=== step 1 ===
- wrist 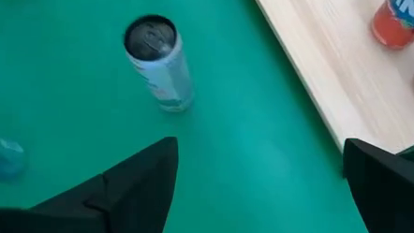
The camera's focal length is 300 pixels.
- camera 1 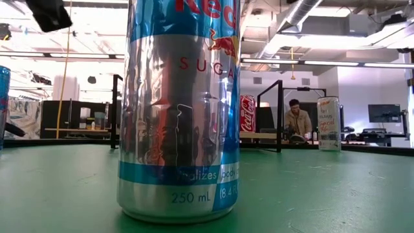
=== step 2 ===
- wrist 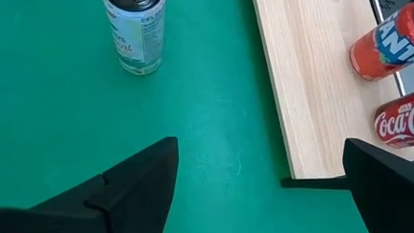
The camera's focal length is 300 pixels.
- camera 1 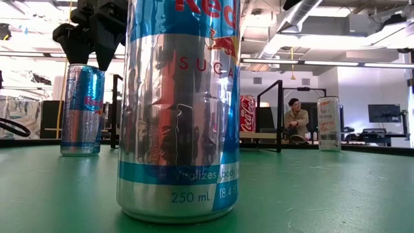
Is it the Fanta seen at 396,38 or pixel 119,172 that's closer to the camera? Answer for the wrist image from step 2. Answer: pixel 119,172
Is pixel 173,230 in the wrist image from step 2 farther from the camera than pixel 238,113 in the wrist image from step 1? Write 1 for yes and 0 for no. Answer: 0
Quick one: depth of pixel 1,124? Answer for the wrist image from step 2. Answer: 14.7 inches
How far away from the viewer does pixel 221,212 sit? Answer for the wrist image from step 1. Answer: 15.3 inches
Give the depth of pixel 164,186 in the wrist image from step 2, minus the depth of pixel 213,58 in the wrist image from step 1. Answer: -14.7 inches
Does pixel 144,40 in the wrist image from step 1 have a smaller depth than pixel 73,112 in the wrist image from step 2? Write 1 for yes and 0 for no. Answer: 1
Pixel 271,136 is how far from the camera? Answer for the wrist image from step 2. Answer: 16.7 inches
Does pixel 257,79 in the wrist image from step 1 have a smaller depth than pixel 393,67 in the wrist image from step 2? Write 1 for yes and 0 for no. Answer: 0
